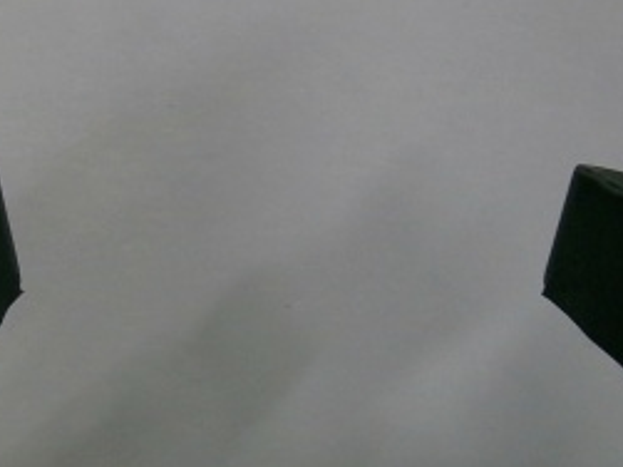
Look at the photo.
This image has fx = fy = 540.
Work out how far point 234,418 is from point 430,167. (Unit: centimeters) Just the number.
9.1
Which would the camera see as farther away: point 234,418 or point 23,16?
point 23,16
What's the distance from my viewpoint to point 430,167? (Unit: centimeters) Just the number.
16.6
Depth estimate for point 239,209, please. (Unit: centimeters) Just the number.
15.7
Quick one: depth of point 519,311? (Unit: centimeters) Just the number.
15.2
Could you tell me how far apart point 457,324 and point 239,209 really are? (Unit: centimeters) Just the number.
6.8
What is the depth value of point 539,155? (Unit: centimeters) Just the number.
17.0
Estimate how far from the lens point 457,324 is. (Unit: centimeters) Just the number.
14.9
